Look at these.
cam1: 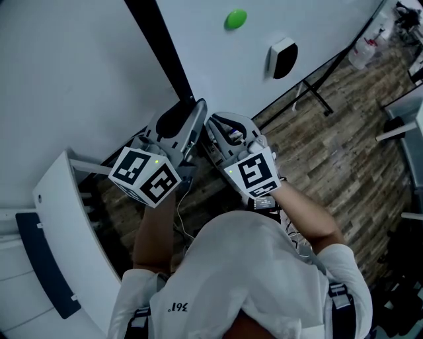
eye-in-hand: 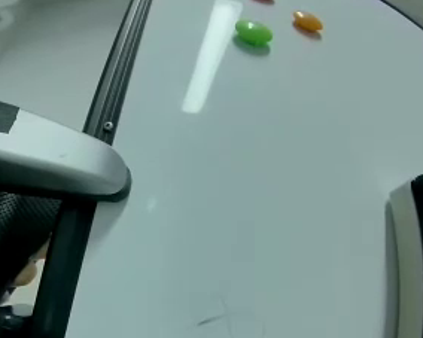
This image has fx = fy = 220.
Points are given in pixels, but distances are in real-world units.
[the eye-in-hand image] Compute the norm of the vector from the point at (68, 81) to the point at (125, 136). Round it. 54 inches
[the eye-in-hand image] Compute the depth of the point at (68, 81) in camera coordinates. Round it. That's 46 inches.
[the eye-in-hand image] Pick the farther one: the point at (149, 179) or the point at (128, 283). It's the point at (149, 179).
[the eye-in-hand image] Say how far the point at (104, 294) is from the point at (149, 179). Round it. That's roughly 3 inches.
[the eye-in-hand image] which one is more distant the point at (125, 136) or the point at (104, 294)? The point at (125, 136) is deeper.
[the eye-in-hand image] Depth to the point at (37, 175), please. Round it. Depth: 3 inches.
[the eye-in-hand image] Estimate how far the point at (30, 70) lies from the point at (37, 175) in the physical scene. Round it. roughly 67 inches
